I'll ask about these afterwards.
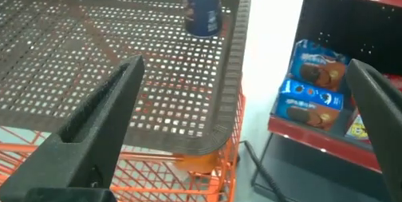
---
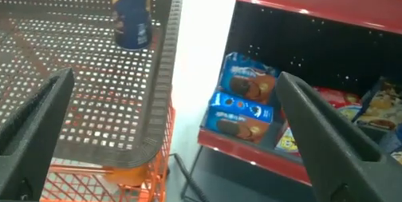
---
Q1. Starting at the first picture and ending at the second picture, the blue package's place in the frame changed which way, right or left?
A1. left

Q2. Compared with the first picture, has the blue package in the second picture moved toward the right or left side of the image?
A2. left

